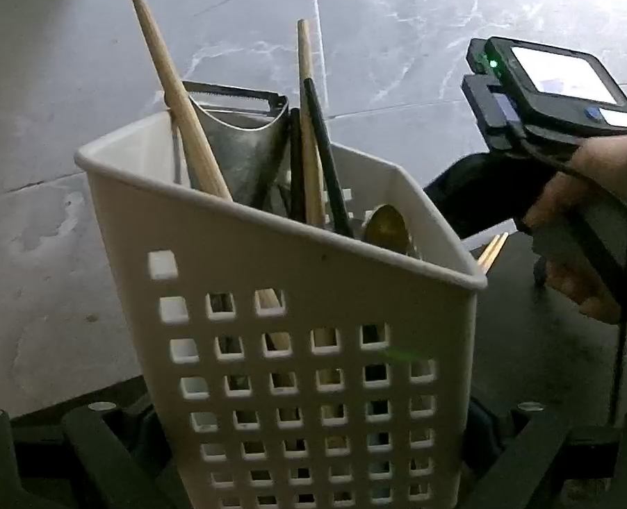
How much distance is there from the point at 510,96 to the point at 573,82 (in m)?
0.05

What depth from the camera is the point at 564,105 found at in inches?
9.44

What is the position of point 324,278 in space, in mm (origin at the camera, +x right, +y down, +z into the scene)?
(2, 5, 98)

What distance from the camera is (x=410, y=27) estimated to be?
37.4 centimetres

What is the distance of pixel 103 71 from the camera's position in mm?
273

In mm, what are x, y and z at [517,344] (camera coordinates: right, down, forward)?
(133, 59, 319)

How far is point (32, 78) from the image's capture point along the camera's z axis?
0.25 metres

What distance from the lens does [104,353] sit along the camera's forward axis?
0.32 m

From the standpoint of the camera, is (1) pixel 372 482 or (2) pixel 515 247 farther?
(2) pixel 515 247

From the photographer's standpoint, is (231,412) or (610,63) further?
(610,63)

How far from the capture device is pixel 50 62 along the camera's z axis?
0.835 feet

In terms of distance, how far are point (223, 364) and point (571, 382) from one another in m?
0.24

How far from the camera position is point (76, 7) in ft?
0.83

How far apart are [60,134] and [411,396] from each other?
0.25 metres

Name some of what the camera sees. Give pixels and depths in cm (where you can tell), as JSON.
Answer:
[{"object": "gold spoon", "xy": [388, 228]}, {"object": "white perforated utensil basket", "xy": [304, 335], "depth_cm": 10.2}]

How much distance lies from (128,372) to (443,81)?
0.33m

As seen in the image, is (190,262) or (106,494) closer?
(106,494)

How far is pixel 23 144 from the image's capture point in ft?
0.85
